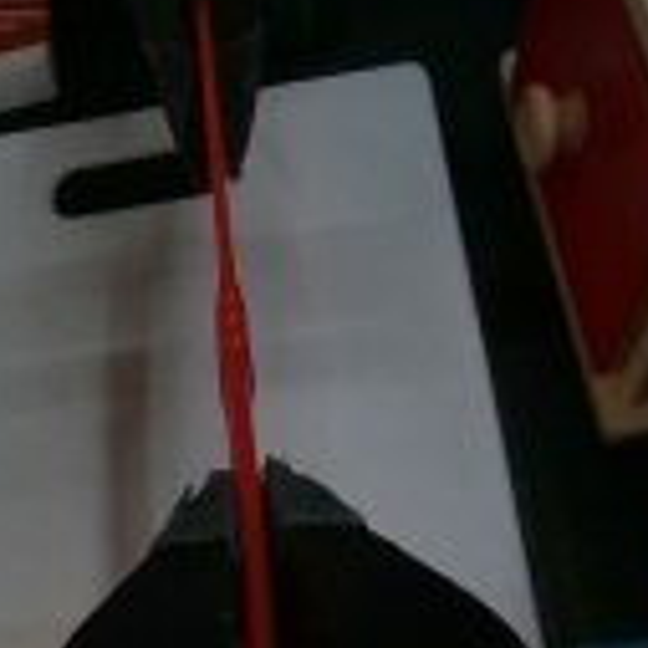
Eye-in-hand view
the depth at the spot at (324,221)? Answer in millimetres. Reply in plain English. The spot at (324,221) has a depth from the camera of 365 millimetres.
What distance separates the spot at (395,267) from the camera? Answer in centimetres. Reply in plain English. From the viewpoint of this photo, the spot at (395,267) is 35.6 centimetres away.
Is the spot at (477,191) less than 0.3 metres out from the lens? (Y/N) N
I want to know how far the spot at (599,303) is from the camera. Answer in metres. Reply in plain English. From where the picture was taken, the spot at (599,303) is about 0.319 metres away.
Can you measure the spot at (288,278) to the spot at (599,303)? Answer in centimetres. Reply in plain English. The distance from the spot at (288,278) to the spot at (599,303) is 12.4 centimetres.
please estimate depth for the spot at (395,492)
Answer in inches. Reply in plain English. Relative to the camera, the spot at (395,492) sits at a depth of 12.3 inches.
